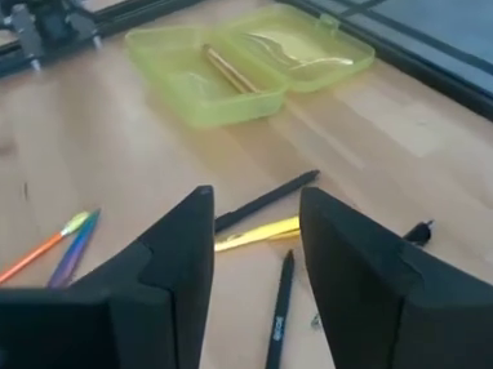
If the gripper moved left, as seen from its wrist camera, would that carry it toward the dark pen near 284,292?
No.
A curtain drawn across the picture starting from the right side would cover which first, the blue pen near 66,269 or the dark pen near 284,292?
The dark pen.
